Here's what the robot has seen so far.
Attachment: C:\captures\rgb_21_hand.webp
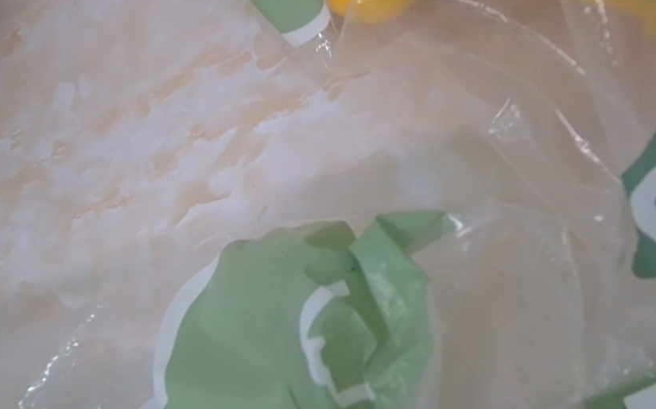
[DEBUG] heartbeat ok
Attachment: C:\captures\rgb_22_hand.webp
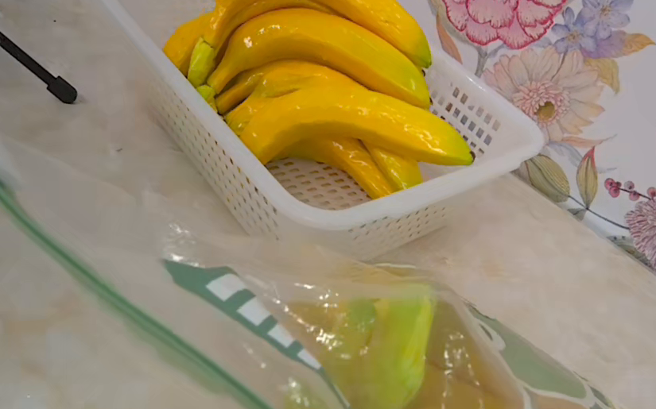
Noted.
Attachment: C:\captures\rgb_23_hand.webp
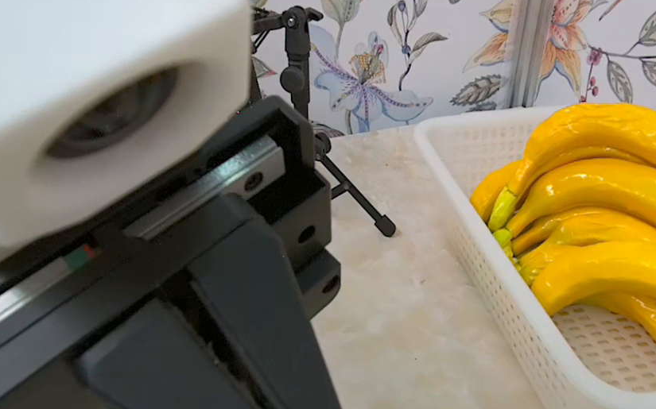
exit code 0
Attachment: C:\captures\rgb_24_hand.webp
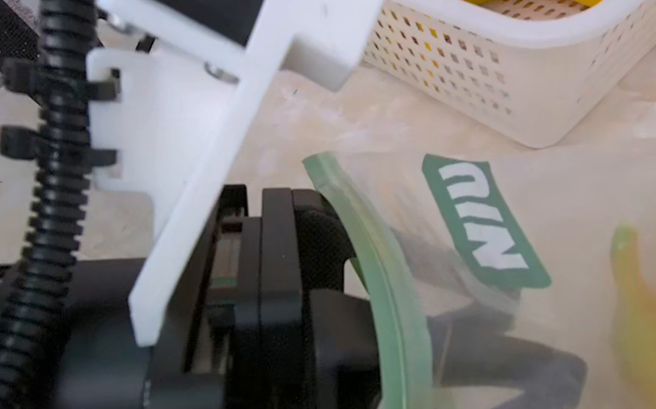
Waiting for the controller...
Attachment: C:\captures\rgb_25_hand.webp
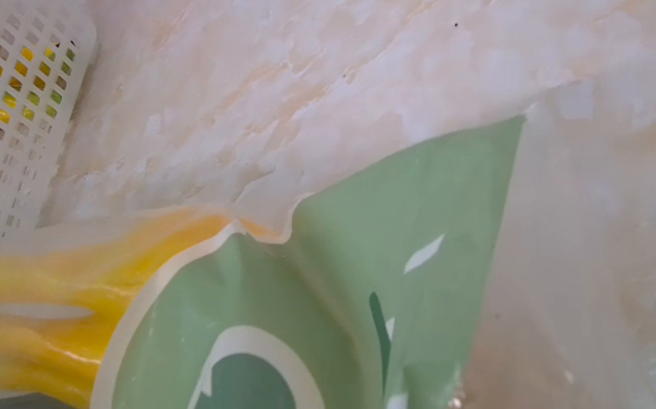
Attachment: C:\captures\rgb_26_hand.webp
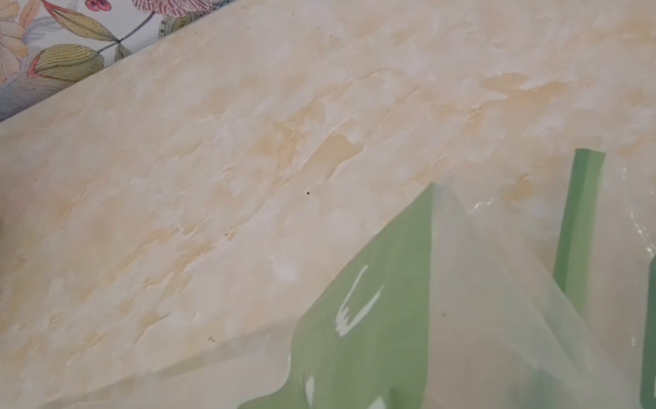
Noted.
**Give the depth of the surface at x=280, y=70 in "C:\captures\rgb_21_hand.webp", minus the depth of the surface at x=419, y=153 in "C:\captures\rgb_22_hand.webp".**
-157 millimeters

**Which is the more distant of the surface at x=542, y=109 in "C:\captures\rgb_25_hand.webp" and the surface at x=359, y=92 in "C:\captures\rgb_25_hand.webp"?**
the surface at x=359, y=92 in "C:\captures\rgb_25_hand.webp"

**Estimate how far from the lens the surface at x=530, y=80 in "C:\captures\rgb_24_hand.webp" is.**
262 millimeters

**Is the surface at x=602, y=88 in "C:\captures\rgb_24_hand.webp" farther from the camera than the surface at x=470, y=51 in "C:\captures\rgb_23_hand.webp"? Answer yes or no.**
no

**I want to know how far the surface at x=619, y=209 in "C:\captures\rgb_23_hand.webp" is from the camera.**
421 millimeters

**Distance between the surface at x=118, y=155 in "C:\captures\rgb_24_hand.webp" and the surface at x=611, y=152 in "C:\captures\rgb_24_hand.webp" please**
274 millimeters

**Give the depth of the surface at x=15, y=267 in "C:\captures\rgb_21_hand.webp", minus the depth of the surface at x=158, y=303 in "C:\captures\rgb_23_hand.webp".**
138 millimeters

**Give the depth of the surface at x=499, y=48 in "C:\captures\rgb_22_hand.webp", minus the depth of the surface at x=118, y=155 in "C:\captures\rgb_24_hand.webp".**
481 millimeters

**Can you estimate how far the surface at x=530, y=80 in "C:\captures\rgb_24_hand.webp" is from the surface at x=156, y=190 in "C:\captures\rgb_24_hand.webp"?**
208 millimeters

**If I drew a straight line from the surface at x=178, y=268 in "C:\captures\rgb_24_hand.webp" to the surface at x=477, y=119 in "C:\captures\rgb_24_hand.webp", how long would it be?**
269 millimeters

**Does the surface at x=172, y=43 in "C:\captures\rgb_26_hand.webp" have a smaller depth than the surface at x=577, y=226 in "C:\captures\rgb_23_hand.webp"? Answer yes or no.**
no

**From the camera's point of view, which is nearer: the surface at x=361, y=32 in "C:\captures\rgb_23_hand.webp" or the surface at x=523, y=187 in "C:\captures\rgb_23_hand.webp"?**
the surface at x=523, y=187 in "C:\captures\rgb_23_hand.webp"

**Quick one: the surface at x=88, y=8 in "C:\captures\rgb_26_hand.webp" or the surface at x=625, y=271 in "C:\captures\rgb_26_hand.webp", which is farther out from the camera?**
the surface at x=88, y=8 in "C:\captures\rgb_26_hand.webp"

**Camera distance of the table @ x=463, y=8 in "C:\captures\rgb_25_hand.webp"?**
244 millimeters

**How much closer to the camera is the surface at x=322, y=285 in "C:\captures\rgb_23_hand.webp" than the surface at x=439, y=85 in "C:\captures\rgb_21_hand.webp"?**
34 millimeters

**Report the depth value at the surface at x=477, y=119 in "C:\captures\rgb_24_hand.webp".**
339 millimeters

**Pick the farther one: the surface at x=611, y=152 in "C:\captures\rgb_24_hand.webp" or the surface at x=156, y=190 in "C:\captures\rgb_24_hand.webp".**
the surface at x=611, y=152 in "C:\captures\rgb_24_hand.webp"

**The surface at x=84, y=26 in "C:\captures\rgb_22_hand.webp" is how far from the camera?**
630 millimeters

